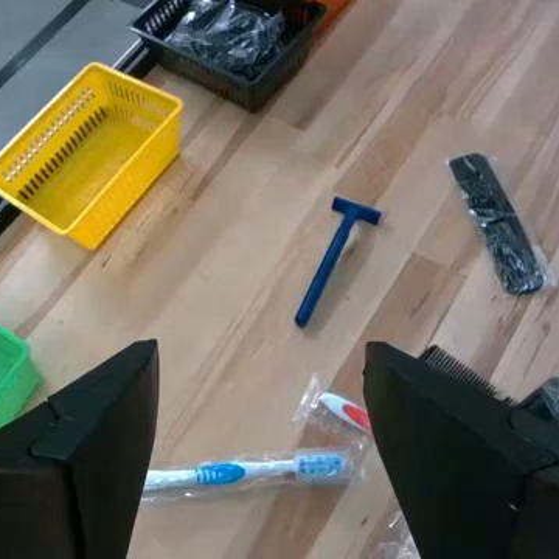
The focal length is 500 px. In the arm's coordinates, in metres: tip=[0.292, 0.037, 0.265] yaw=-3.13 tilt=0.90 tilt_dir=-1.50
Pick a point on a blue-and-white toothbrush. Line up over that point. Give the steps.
Blue-and-white toothbrush: at (317, 466)
Spot straight below the gripper: (266, 516)
Error right in the image ≈ 0.034 m
Error up in the image ≈ 0.027 m
Image right, in the arm's axes = (cos(yaw), sin(yaw)) = (cos(-3.13), sin(-3.13)) = (-1.000, -0.012)
Image up, in the arm's axes = (-sin(yaw), cos(yaw)) = (0.012, -1.000)
Move = error right × image right + error up × image up = 0.034 × (-1.000, -0.012) + 0.027 × (0.012, -1.000) = (-0.034, -0.027) m
New position = tip + move = (0.292, 0.037) + (-0.034, -0.027) = (0.258, 0.010) m
Length of the move = √((-0.034)² + (-0.027)²) = 0.043 m
Lined up to begin with (within 0.02 m)? 0.043 ≥ 0.02, so no
